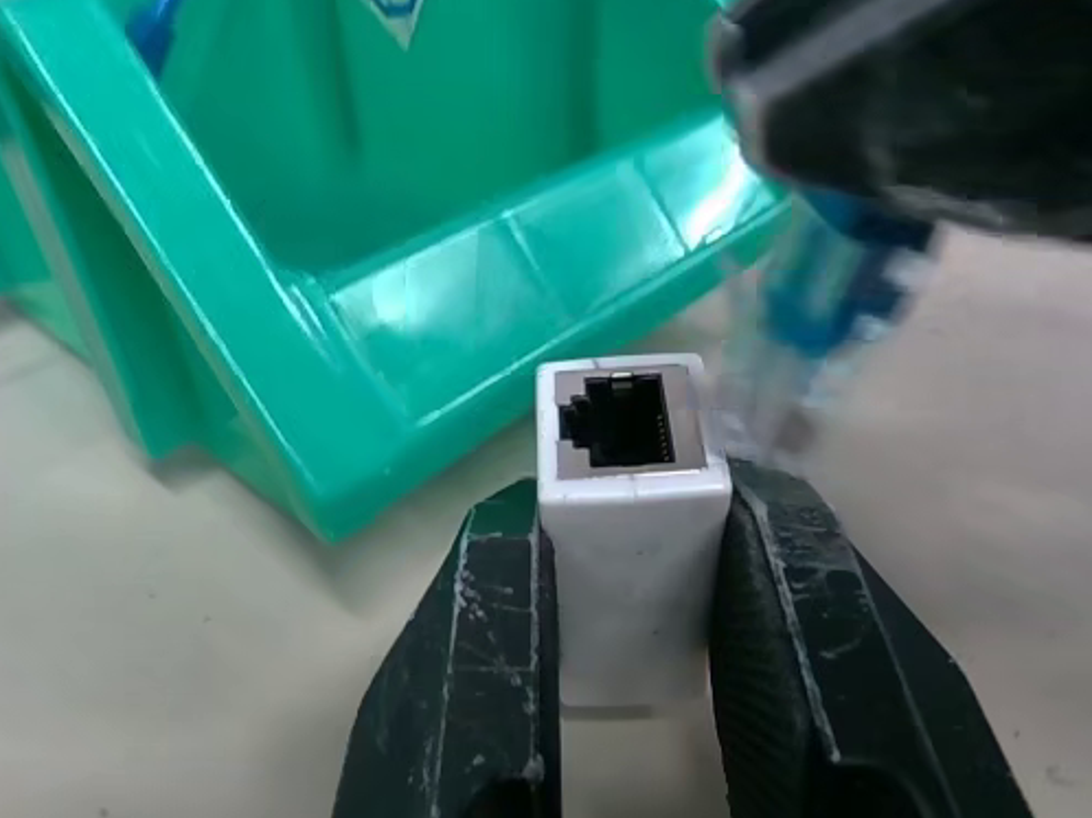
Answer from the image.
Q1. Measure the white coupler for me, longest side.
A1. My estimate is 4 centimetres.

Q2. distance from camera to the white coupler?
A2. It's 8 centimetres away.

